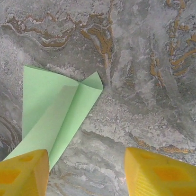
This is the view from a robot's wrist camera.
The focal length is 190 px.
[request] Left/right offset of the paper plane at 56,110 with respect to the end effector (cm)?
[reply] left: 2.6
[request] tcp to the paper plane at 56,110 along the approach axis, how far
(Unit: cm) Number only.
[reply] 7.1
